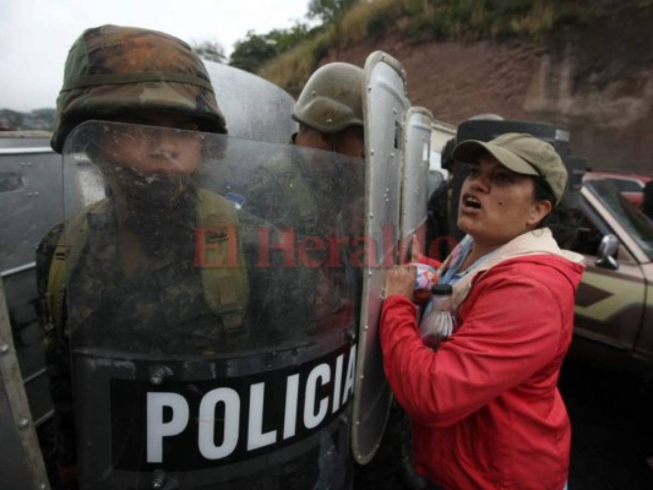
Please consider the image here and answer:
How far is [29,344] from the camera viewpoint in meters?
1.92

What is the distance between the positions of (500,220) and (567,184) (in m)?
2.12

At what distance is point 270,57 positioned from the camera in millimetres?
26375

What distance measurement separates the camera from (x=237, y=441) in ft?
3.54

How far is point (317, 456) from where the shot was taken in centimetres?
126

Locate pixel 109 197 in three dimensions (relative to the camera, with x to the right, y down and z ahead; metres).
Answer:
(-0.46, -0.10, 0.96)

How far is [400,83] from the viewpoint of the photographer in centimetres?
150

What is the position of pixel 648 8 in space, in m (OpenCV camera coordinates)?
(9.09, -6.67, 12.91)

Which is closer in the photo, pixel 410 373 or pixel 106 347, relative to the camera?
pixel 106 347

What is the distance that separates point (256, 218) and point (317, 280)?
0.78 feet

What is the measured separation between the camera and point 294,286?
1.14 meters

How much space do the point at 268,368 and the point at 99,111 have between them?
744mm

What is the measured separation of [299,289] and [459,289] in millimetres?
553

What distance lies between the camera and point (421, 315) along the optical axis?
1771 millimetres

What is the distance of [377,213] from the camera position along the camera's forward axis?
133 centimetres

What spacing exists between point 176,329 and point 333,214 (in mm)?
488

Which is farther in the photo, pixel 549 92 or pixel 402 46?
pixel 402 46

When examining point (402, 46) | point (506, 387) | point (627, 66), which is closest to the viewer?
point (506, 387)

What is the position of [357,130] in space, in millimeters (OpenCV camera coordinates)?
(134, -494, 1978)

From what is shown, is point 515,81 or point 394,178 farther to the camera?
point 515,81

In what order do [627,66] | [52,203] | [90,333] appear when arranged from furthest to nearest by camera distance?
[627,66] → [52,203] → [90,333]

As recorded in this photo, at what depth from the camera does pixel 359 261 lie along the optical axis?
1.33 m

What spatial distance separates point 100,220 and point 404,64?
712 inches
